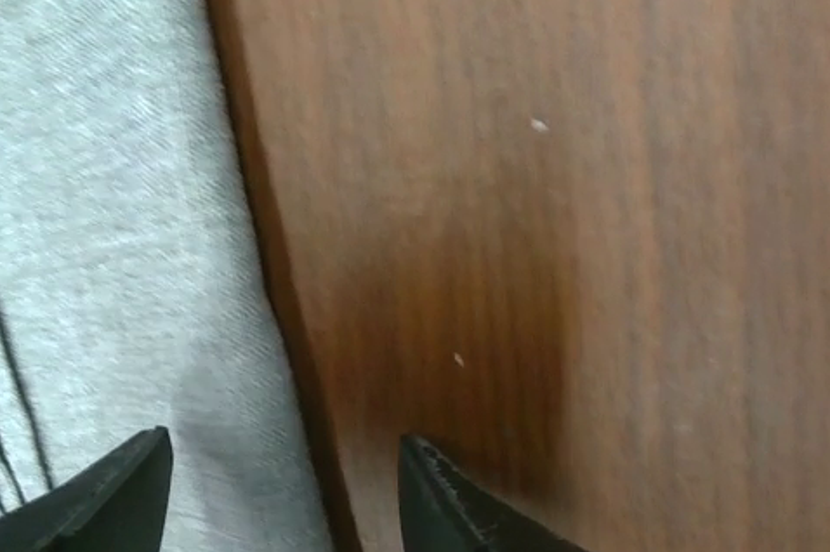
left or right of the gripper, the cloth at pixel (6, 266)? left
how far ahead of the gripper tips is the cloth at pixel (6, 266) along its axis about 42 mm
